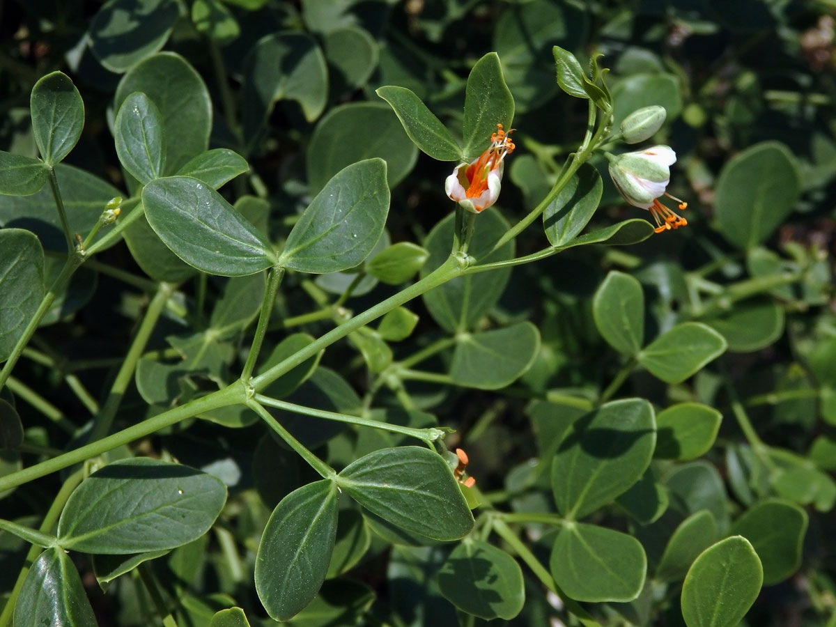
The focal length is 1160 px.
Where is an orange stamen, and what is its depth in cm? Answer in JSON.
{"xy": [488, 162], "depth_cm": 20.3}
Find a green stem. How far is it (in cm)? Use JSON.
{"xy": [364, 319], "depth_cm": 19.4}
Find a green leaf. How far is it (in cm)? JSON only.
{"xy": [139, 507], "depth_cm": 20.7}
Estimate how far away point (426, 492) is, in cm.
19.5
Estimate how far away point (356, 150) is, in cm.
26.4
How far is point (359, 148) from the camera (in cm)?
26.4
